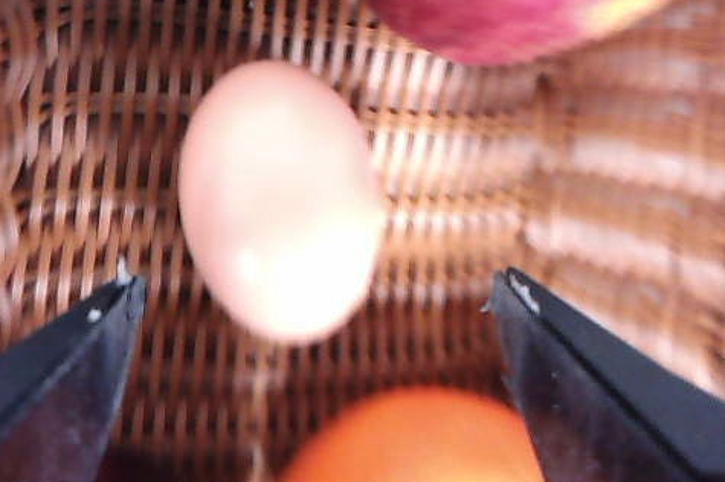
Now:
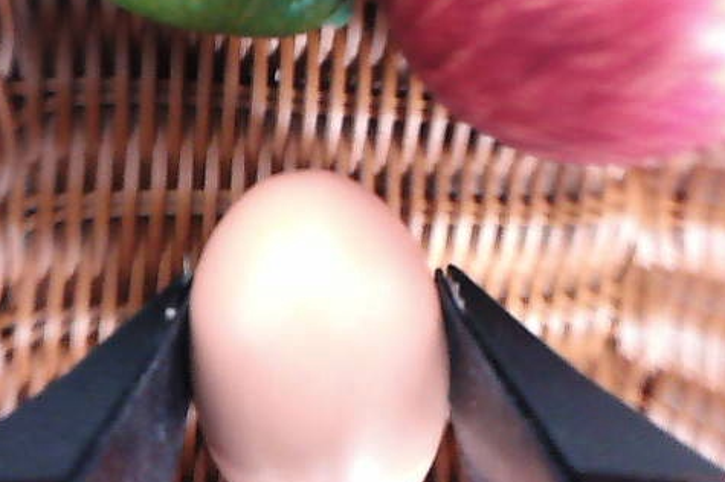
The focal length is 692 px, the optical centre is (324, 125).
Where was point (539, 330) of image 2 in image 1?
[462, 223]
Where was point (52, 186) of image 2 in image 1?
[65, 86]
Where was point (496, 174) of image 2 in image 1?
[429, 93]
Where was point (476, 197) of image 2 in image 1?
[413, 111]
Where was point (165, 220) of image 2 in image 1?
[157, 118]
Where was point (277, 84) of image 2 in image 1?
[251, 10]
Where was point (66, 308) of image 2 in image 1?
[72, 189]
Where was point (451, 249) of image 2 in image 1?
[390, 153]
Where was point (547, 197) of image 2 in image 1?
[469, 113]
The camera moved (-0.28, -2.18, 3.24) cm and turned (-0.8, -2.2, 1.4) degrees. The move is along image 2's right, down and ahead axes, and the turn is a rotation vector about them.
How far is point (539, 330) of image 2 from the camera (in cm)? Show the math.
In image 1: (462, 223)
Lens distortion: small
Corrected for the turn = (462, 223) rotated by (0.8, 2.2, -1.4) degrees = (492, 210)
Parallax in y = 210 - 330 = -120 px
Pixels from centre = 210 - 125 = 85 px
Depth = (focal length · move down - pixels from centre · move ahead) / parallax = (692 · (-2.18) - 85 · 3.24) / (-120) = (-1508.56 - 275.4) / (-120) = -1783.96 / (-120) = 14.9 cm
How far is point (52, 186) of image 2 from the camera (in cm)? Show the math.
In image 1: (65, 86)
Lens distortion: small
Corrected for the turn = (65, 86) rotated by (0.8, 2.2, -1.4) degrees = (94, 83)
Parallax in y = 83 - 186 = -103 px
Pixels from centre = 83 - 125 = -42 px
Depth = (focal length · move down - pixels from centre · move ahead) / parallax = (692 · (-2.18) - (-42) · 3.24) / (-103) = (-1508.56 - (-136.08)) / (-103) = -1372.48 / (-103) = 13.3 cm
